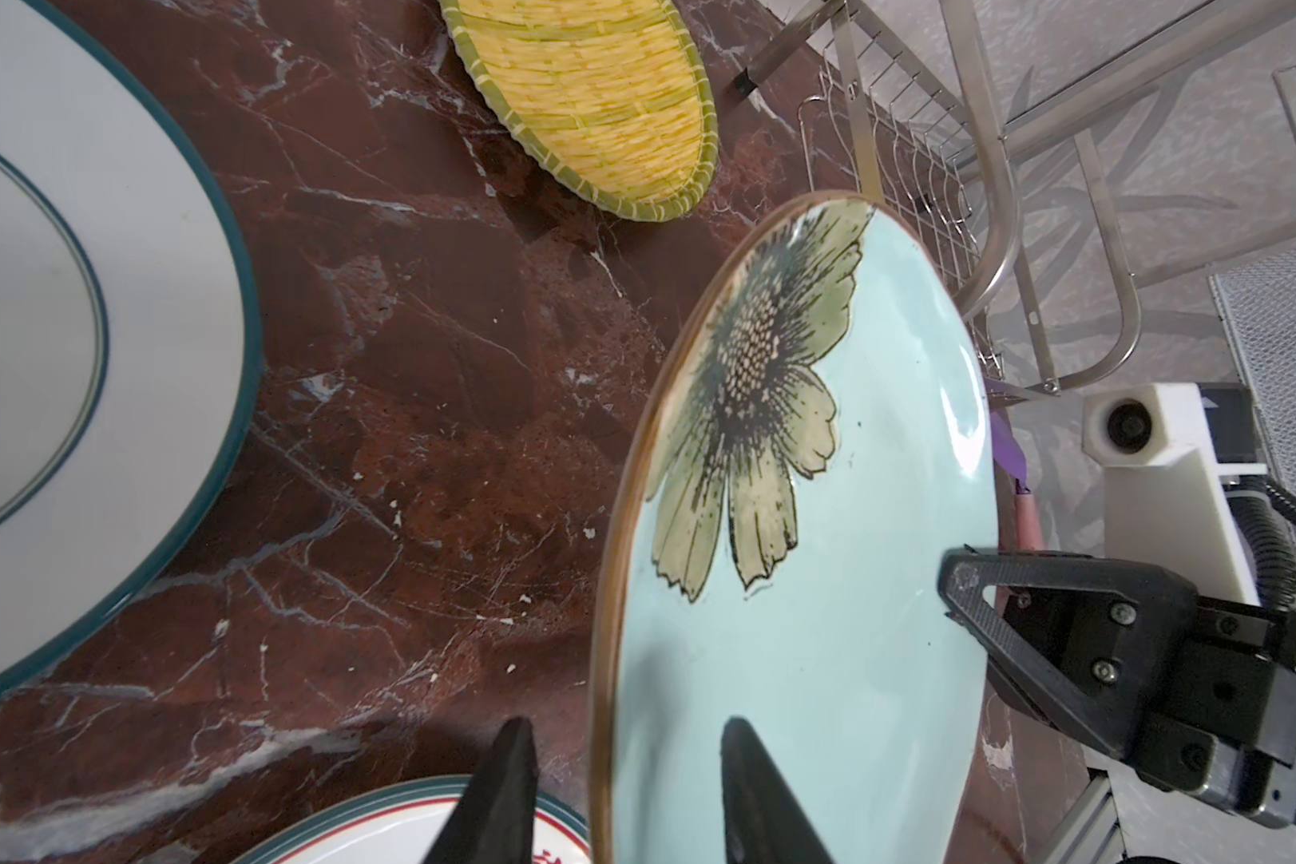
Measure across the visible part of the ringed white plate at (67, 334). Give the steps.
Real size ≈ 16.2 cm
Edges: (66, 19), (66, 651)
Size in the image = 651 - 19 = 632 px
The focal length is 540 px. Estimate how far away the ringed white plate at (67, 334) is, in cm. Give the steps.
Distance = focal length · real size / size in the image = 540 · 16.2 / 632 = 13.8 cm
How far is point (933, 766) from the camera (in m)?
0.19
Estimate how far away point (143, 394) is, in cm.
15.5
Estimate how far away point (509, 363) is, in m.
0.24
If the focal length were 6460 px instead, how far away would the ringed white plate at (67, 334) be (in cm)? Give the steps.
Distance = focal length · real size / size in the image = 6460 · 16.2 / 632 = 165.6 cm
